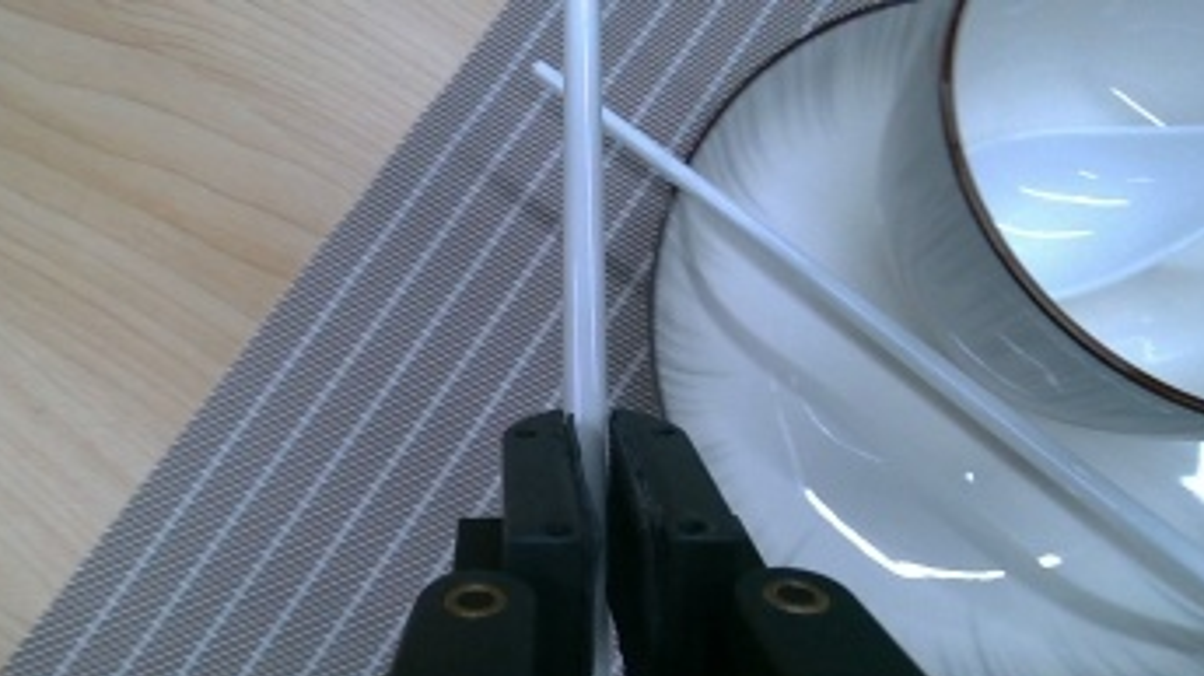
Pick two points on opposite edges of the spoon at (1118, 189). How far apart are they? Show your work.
Physical span ≈ 3.4 cm
Edge pixels: (1116, 131), (1123, 274)
Span in pixels = sqrt((1123 - 1116)^2 + (274 - 131)^2) = 143 px
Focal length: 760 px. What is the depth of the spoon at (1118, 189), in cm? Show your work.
Depth = focal length * physical span / span in pixels = 760 * 3.4 / 143 = 18.1 cm
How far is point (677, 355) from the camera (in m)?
0.185
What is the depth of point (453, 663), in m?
0.062
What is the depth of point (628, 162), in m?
0.214
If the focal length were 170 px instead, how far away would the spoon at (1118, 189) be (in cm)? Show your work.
Depth = focal length * physical span / span in pixels = 170 * 3.4 / 143 = 4.0 cm
